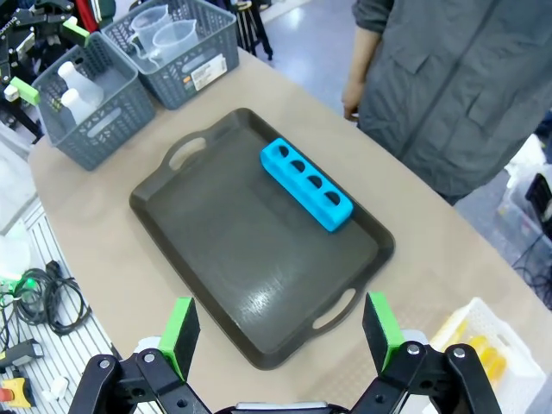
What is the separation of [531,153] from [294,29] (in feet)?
5.924

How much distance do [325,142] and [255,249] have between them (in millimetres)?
236

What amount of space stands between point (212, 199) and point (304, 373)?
32.5cm

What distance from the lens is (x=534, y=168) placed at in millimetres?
1326

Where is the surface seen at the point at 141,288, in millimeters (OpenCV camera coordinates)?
(-232, 130, 494)

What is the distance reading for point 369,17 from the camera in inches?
21.13

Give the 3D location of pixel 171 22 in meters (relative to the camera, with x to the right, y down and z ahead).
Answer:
(-0.256, -0.460, 0.633)

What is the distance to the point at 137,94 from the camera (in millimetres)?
545

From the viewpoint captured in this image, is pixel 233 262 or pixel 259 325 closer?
pixel 259 325

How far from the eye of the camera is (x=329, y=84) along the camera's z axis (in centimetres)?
179.6

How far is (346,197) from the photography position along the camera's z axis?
18.00 inches

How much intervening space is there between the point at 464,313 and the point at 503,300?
147 millimetres

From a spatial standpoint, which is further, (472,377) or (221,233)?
(221,233)

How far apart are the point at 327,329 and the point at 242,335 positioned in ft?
0.424

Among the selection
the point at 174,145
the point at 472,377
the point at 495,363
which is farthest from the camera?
the point at 174,145

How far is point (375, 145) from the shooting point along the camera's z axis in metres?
0.556

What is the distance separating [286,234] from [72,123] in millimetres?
596

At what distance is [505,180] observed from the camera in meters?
1.433

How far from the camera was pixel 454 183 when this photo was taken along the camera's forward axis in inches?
22.66

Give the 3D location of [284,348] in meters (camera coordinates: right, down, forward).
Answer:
(0.011, 0.202, 0.435)

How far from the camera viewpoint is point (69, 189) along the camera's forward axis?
1.921ft

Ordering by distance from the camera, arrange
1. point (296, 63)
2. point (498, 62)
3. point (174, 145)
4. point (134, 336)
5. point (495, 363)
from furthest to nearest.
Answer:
point (296, 63) → point (174, 145) → point (134, 336) → point (495, 363) → point (498, 62)

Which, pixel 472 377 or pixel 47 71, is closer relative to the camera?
pixel 472 377
